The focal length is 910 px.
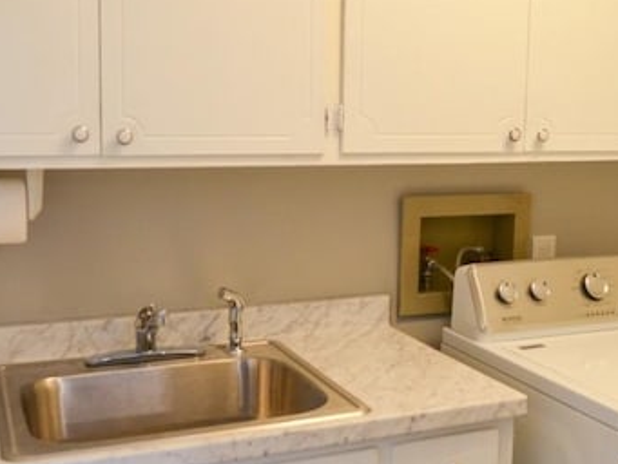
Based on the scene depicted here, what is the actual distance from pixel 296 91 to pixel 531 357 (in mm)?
840

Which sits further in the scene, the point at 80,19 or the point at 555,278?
the point at 555,278

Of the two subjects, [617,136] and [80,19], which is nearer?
[80,19]

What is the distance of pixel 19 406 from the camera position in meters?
1.83

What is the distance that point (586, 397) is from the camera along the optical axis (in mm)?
1869

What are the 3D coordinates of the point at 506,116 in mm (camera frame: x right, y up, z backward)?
(456, 266, -2081)

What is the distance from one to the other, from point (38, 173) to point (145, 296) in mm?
422

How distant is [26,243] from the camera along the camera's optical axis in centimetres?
206

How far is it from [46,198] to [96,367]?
39cm

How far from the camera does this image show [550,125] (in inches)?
84.0

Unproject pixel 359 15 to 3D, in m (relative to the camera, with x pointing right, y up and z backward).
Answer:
(0.11, 0.46, -1.92)

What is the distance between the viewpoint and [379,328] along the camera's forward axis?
7.78ft

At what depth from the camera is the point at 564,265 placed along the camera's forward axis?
237 centimetres

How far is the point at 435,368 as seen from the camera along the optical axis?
2011mm

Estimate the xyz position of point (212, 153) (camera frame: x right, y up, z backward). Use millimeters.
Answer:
(-192, 158, -1847)

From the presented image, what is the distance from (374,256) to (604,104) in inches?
27.5

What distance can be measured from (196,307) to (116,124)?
609mm

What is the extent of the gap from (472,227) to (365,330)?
455mm

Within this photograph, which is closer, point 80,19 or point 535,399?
point 80,19

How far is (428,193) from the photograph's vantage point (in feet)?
7.97

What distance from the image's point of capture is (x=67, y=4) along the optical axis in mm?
1707
